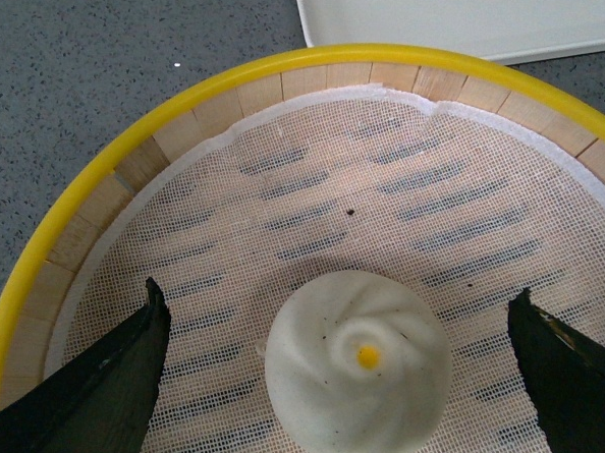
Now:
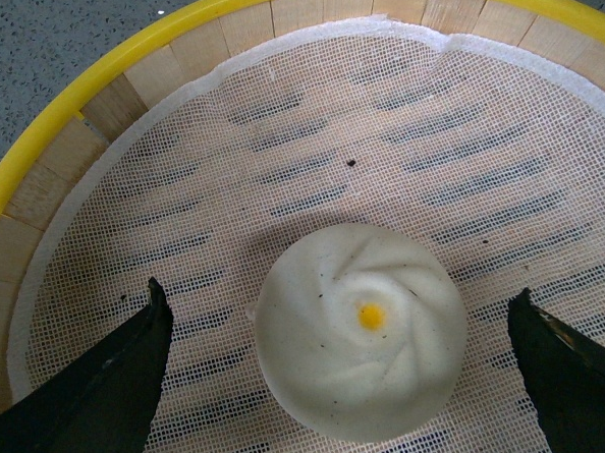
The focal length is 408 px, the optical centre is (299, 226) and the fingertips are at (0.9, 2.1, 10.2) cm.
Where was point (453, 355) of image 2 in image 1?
[439, 391]
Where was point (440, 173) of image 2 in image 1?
[430, 222]
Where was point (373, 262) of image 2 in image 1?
[369, 308]
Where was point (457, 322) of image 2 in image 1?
[443, 360]
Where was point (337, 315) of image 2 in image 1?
[339, 355]
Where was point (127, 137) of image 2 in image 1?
[151, 188]
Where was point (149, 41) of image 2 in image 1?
[175, 108]
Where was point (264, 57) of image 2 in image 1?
[273, 117]
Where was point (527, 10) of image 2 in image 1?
[502, 86]
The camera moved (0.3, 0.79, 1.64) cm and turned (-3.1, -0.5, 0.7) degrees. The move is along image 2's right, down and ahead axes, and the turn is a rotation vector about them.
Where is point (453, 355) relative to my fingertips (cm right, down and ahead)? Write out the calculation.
In image 1: (439, 391)
Lens distortion: small
Corrected for the turn = (439, 391) rotated by (3.1, 0.5, -0.7) degrees = (442, 365)
Disparity in x = 442 − 453 = -11 px
Pixels from centre = 442 − 299 = 143 px
Depth = (focal length × move right − pixels from centre × move ahead) ÷ disparity = (408 × 0.3 − 143 × 1.64) ÷ (-11) = (122.4 − 234.52) ÷ (-11) = -112.12 ÷ (-11) = 10.2 cm
Right of the camera = (x − centre x) × depth ÷ focal length = (453 − 299) × 10.2 ÷ 408 = 3.9 cm
Down from the camera = (y − centre y) × depth ÷ focal length = (355 − 226) × 10.2 ÷ 408 = 3.2 cm
Offset = (right, down, depth) − fingertips = (3.9, 3.2, 10.2) − (0.9, 2.1, 10.2) = (3.0, 1.1, 0.0) cm
Would closing now pinch that exact spot? maybe
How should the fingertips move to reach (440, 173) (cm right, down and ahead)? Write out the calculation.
In image 1: (430, 222)
Lens distortion: small
Corrected for the turn = (430, 222) rotated by (3.1, 0.5, -0.7) degrees = (434, 198)
Disparity in y = 198 − 173 = 25 px
Pixels from centre = 198 − 226 = -28 px
Depth = (focal length × move down − pixels from centre × move ahead) ÷ disparity = (408 × 0.79 − (-28) × 1.64) ÷ 25 = (322.32 − (-45.92)) ÷ 25 = 368.24 ÷ 25 = 14.7 cm
Right of the camera = (x − centre x) × depth ÷ focal length = (440 − 299) × 14.7 ÷ 408 = 5.1 cm
Down from the camera = (y − centre y) × depth ÷ focal length = (173 − 226) × 14.7 ÷ 408 = -1.9 cm
Offset = (right, down, depth) − fingertips = (5.1, -1.9, 14.7) − (0.9, 2.1, 10.2) = (4.2, -4.0, 4.5) cm
Would closing now pinch that exact spot? no
